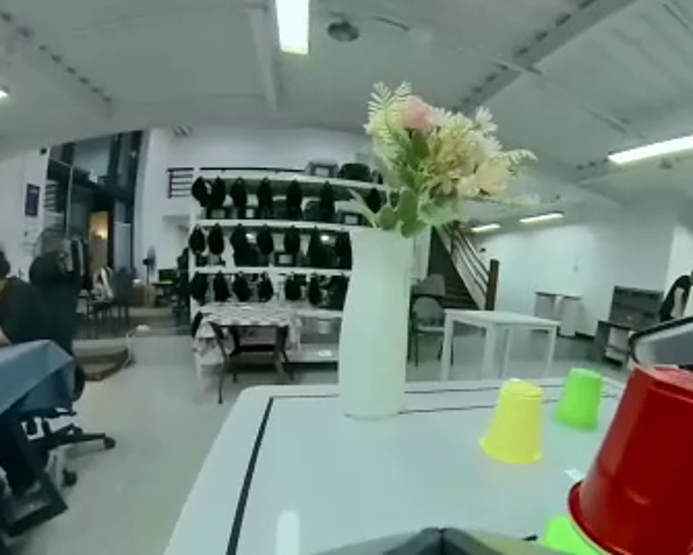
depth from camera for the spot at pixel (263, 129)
4.14 meters
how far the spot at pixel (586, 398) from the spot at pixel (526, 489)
0.20 meters
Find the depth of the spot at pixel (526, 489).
0.20 meters
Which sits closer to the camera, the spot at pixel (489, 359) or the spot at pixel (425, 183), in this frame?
the spot at pixel (425, 183)
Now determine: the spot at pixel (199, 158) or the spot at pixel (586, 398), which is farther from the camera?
the spot at pixel (199, 158)
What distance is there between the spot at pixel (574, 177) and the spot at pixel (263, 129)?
4.08 meters
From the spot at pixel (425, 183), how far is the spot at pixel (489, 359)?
2.01 meters
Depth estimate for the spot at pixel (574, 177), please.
3.69 meters
